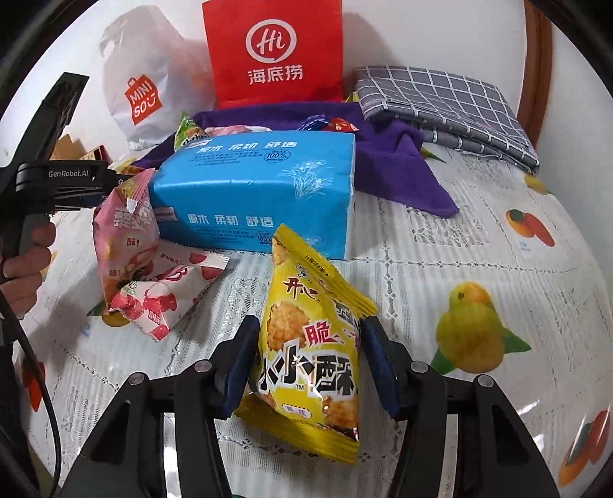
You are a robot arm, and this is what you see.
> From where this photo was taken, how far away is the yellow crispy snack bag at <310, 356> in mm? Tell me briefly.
I'd say 80 millimetres.
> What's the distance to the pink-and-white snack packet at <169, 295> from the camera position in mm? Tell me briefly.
Roughly 116 millimetres from the viewpoint.
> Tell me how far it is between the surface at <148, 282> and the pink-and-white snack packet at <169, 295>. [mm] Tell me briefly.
It comes to 20 millimetres.
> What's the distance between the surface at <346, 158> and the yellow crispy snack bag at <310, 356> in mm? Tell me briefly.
111 millimetres
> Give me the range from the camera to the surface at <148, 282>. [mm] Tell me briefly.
It's 119 millimetres away.
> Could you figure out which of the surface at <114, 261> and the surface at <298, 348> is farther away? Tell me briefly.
The surface at <114, 261>.
